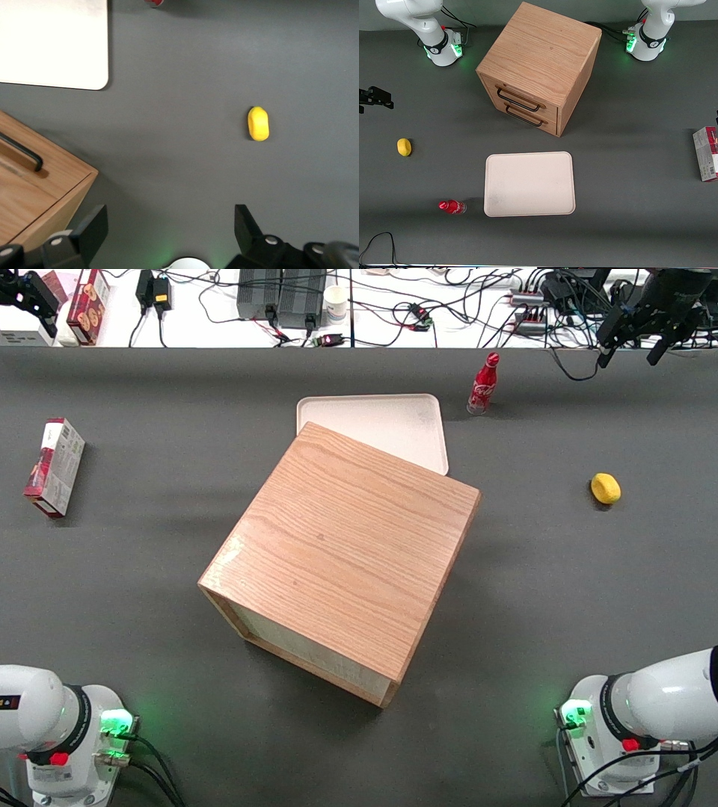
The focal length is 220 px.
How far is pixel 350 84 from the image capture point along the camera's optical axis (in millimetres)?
511

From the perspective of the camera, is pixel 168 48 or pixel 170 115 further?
pixel 170 115

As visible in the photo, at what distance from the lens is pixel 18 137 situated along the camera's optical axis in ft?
1.74

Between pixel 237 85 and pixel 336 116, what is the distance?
26.1 centimetres

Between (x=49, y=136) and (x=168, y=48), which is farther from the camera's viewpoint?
(x=49, y=136)

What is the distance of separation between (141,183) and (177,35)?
1.303 ft

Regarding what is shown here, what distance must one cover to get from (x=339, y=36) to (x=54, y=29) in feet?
2.17

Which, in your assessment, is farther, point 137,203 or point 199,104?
point 137,203

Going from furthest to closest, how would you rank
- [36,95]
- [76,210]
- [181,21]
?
[76,210] > [36,95] > [181,21]

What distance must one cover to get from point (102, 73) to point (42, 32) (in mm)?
170

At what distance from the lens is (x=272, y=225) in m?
0.62

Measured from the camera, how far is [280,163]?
1.879 ft

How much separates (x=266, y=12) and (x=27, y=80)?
1.986ft

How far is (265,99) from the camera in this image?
0.53 metres

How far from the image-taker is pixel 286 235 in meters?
0.63

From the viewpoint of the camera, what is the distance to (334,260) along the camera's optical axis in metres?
0.08

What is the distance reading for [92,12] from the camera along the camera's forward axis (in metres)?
0.50

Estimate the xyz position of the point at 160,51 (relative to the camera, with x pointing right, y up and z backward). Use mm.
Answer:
(-51, 199, -515)

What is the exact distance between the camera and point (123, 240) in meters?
0.67

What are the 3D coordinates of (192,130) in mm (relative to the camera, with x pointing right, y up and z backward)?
(28, 12, -562)

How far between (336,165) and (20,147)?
0.76 m

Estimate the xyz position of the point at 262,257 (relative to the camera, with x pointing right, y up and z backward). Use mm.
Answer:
(31, -47, -82)

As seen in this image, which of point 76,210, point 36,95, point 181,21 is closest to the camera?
point 181,21
